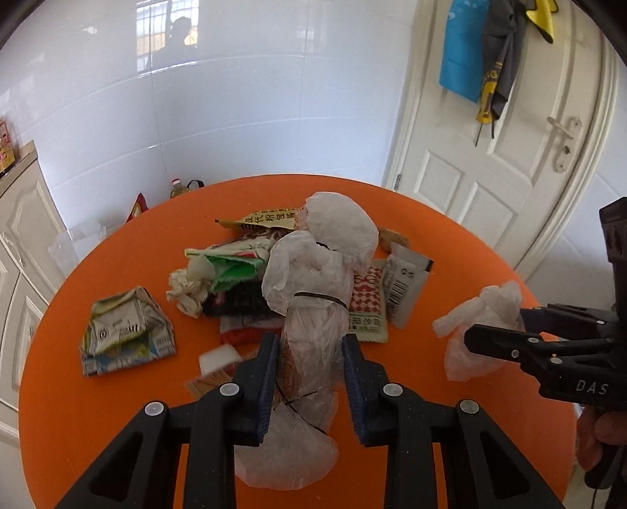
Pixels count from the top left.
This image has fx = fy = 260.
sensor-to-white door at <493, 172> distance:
36 inches
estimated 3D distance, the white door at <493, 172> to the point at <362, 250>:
45 inches
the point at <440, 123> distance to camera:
42 inches
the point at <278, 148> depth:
45 inches
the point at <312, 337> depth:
4 inches
